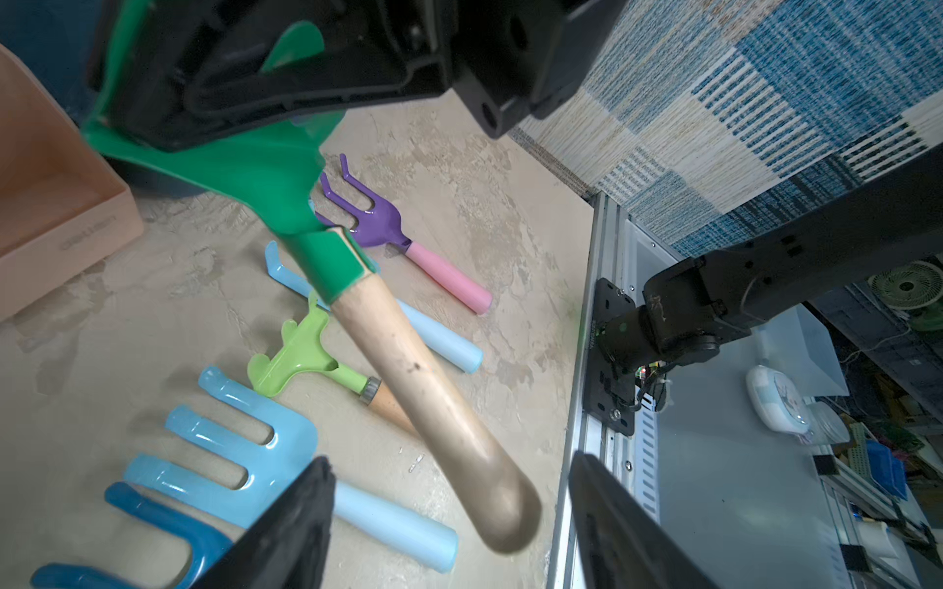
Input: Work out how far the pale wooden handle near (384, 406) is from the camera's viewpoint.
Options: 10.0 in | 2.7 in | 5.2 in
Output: 10.0 in
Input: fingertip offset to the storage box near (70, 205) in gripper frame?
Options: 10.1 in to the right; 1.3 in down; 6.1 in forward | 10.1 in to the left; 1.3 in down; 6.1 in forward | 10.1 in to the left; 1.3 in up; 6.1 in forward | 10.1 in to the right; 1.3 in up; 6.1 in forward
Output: 10.1 in to the left; 1.3 in up; 6.1 in forward
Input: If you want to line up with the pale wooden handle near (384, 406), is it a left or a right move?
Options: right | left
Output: left
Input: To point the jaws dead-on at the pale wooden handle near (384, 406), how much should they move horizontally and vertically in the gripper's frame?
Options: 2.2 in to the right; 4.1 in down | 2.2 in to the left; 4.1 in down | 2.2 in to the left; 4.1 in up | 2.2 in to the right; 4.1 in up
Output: 2.2 in to the left; 4.1 in down
